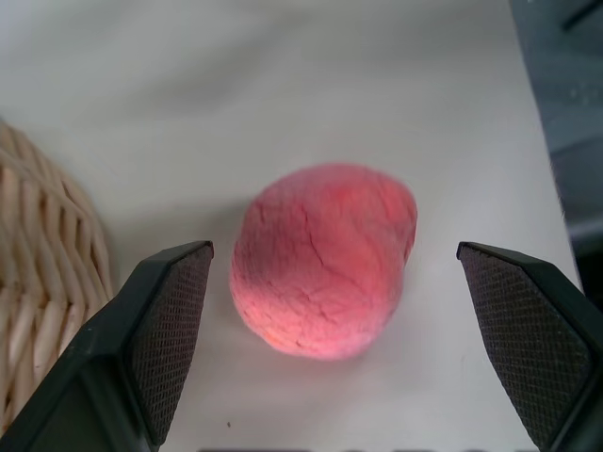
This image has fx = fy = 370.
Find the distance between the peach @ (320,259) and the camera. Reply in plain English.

Roughly 0.090m.

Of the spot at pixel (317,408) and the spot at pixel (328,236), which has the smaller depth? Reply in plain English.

The spot at pixel (328,236) sits closer.

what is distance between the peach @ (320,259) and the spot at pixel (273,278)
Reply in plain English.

0.014m

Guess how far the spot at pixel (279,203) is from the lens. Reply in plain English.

Close to 0.101m.

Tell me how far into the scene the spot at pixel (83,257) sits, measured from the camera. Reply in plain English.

Looks like 0.131m.

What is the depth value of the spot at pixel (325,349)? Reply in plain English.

0.100m or so.

